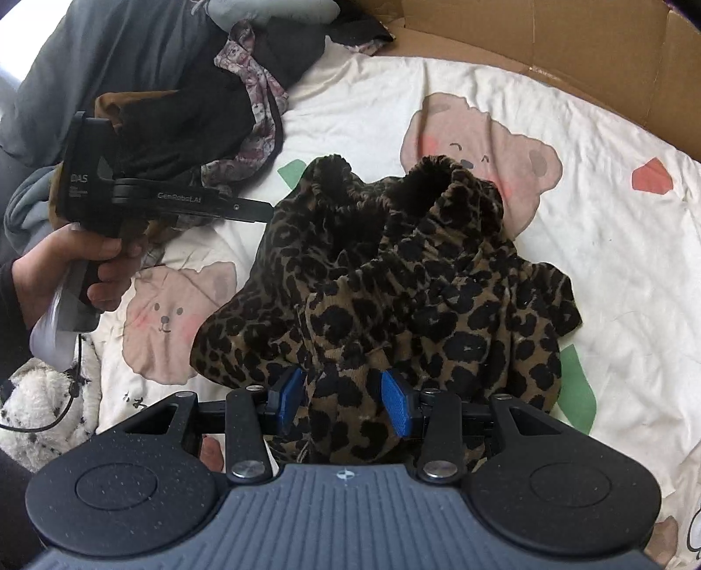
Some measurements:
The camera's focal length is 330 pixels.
Of the spot at (x=558, y=326) and the spot at (x=513, y=407), the lower depth value goes to the spot at (x=513, y=407).
Between the spot at (x=459, y=43) and the cream bear-print sheet @ (x=591, y=262), the lens is nearest to the cream bear-print sheet @ (x=591, y=262).
Measured in 3D, the distance from the cream bear-print sheet @ (x=591, y=262) to the spot at (x=574, y=182) is four inches.
Comparing how far the spot at (x=439, y=140) and the spot at (x=97, y=194) are from the camera, the nearer is the spot at (x=97, y=194).
Looking through the camera, the spot at (x=574, y=182) is about eleven inches away.
The image puts the spot at (x=536, y=391) at a depth of seven inches.
The straight-line distance between the spot at (x=536, y=391) and the spot at (x=97, y=194) is fourteen inches.
The distance separating the spot at (x=513, y=407) and the spot at (x=558, y=326) is roughly seven inches.
